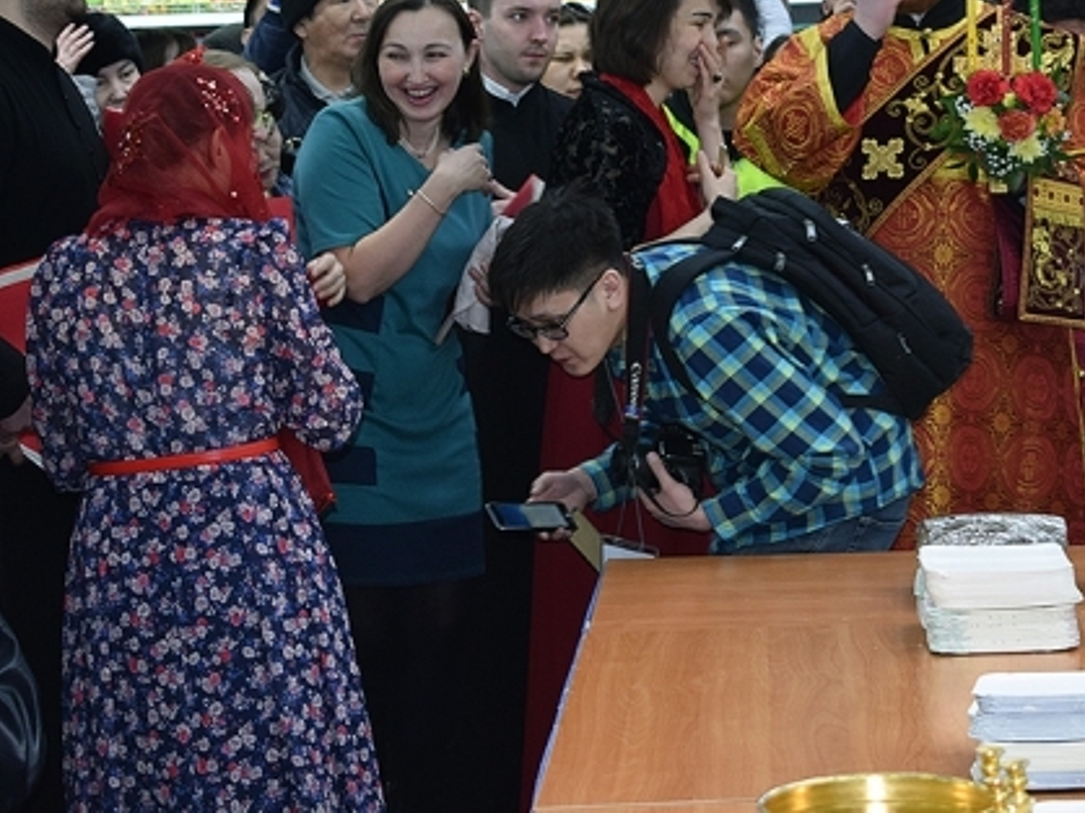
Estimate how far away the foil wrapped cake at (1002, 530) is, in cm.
347.8
